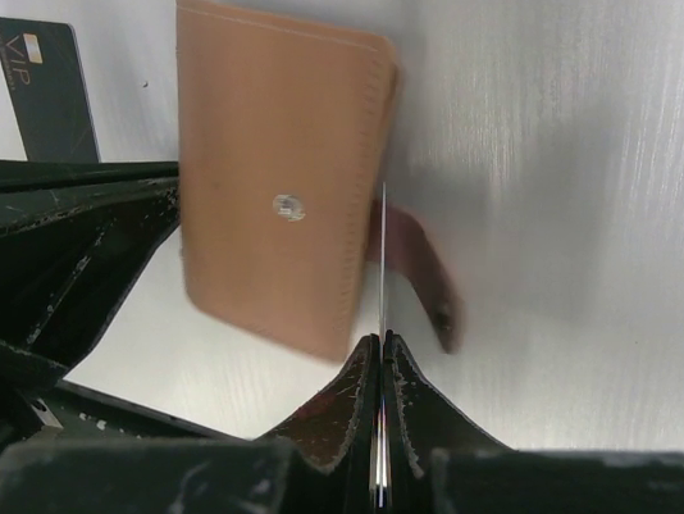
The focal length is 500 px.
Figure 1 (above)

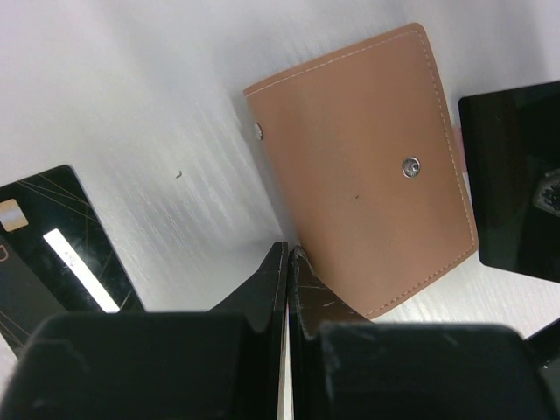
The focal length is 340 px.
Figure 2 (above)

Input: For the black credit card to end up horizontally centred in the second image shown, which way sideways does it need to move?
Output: right
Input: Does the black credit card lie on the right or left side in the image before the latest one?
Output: left
